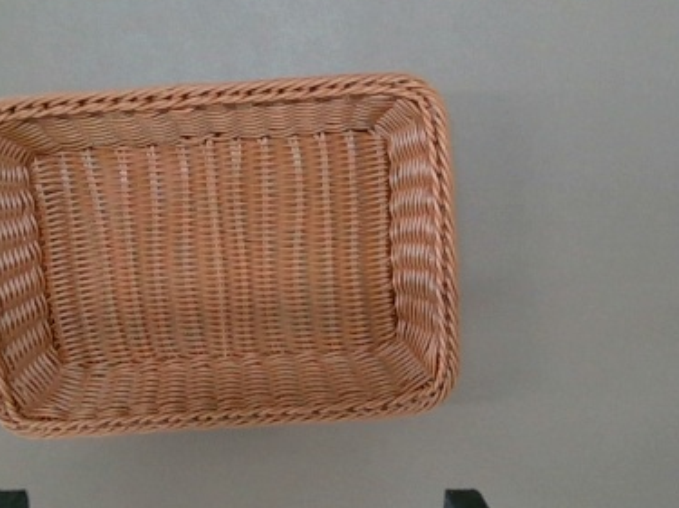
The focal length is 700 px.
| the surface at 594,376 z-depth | 23.3 in |
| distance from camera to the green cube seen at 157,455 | Can't see any green cube |
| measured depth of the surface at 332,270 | 21.7 in |
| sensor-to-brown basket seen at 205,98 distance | 18.5 in |
